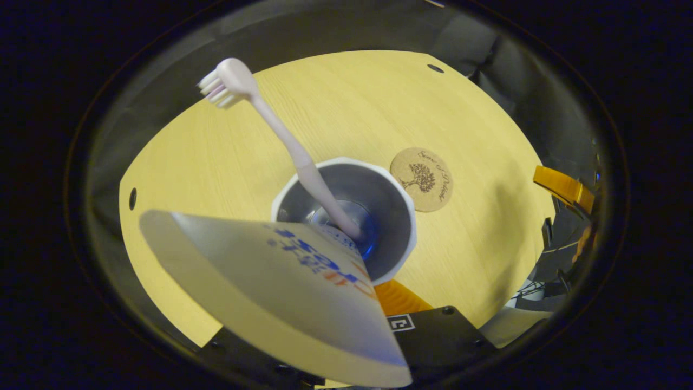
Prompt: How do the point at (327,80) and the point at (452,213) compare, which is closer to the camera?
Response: point at (452,213)

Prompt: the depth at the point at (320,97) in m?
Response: 0.250

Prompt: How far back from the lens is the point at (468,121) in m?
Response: 0.269

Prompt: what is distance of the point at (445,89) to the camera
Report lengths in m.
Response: 0.295

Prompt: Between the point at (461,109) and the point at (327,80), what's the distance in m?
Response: 0.300

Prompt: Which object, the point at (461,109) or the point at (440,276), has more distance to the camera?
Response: point at (461,109)

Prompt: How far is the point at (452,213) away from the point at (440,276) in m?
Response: 0.103

